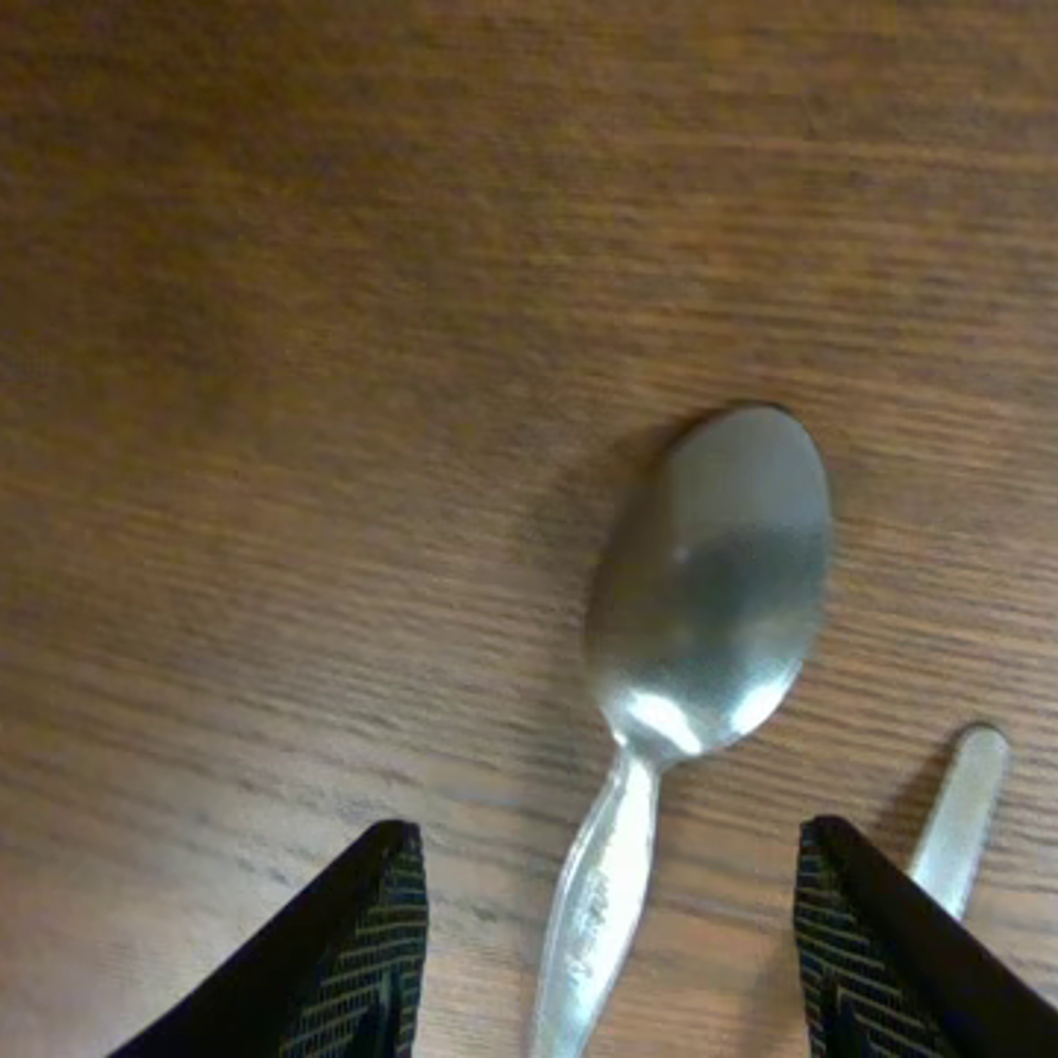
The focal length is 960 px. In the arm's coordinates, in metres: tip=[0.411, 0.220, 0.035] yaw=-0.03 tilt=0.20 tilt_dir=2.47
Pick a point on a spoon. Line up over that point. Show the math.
Spoon: pixel (700, 589)
Spot straight below the gripper: (649, 705)
Error right in the picture ≈ 0.006 m
Error up in the picture ≈ 0.016 m
Picture right, in the arm's axes = (cos(yaw), sin(yaw)) = (cos(-0.03), sin(-0.03)) = (1.000, -0.030)
Picture up, in the arm's axes = (-sin(yaw), cos(yaw)) = (0.030, 1.000)
Move = error right × picture right + error up × picture up = 0.006 × (1.000, -0.030) + 0.016 × (0.030, 1.000) = (0.006, 0.016) m
New position = tip + move = (0.411, 0.220) + (0.006, 0.016) = (0.417, 0.236) m
Distance to move = √(0.006² + 0.016²) = 0.017 m
Lined up already (within 0.02 m)? 0.017 < 0.02, so yes
